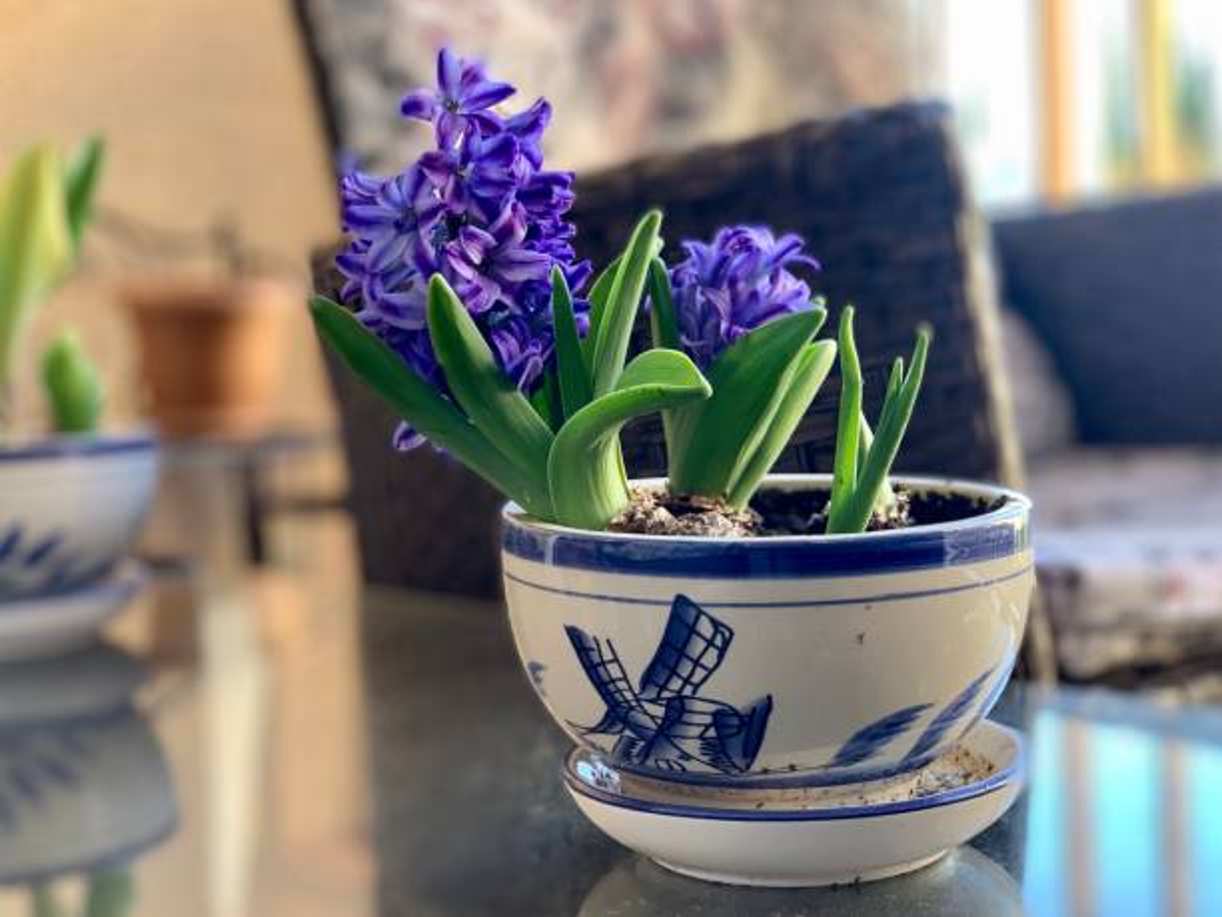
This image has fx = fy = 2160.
If I'm looking through this camera, how far away is the blue and white ceramic pot @ (771, 640)? approx. 25.2 inches
how far the blue and white ceramic pot @ (771, 640) from the ceramic saucer @ (807, 818) approx. 2.3 inches
How far back from the lens is the ceramic saucer @ (807, 818)? approx. 25.9 inches
distance the point at (562, 556) and the point at (809, 504) approx. 4.7 inches
Between the point at (544, 634) and the point at (633, 272), what's the distance? approx. 4.6 inches
Work out how far the point at (633, 272) is from the camera's viewpoint. approx. 26.6 inches
